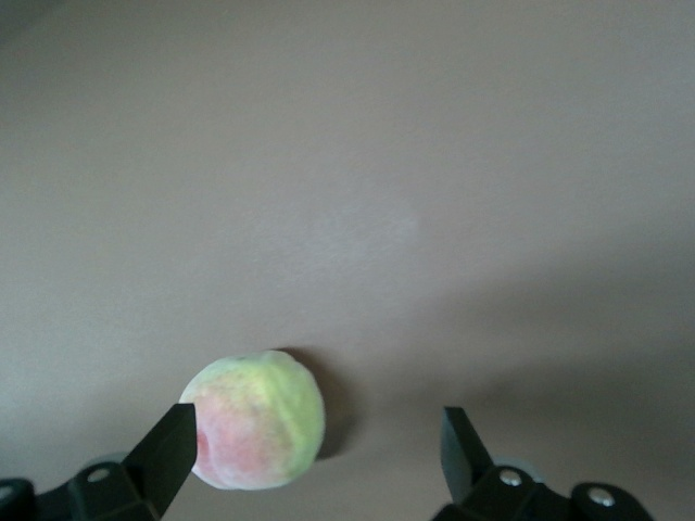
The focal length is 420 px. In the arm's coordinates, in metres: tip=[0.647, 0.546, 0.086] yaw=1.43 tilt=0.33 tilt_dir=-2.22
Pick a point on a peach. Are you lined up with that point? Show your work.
Peach: at (258, 402)
Where the gripper would land: (374, 368)
Error right in the image ≈ -0.043 m
Error up in the image ≈ -0.006 m
Image right, in the arm's axes = (cos(yaw), sin(yaw)) = (cos(1.43), sin(1.43)) = (0.140, 0.990)
Image up, in the arm's axes = (-sin(yaw), cos(yaw)) = (-0.990, 0.140)
Move = error right * image right + error up * image up = -0.043 * (0.140, 0.990) + (-0.006) * (-0.990, 0.140) = (0.000, -0.043) m
New position = tip + move = (0.647, 0.546) + (0.000, -0.043) = (0.647, 0.503) m
Distance to move = sqrt(0.000^2 + (-0.043)^2) = 0.043 m
Lined up (within 0.02 m)? 0.043 >= 0.02, so no
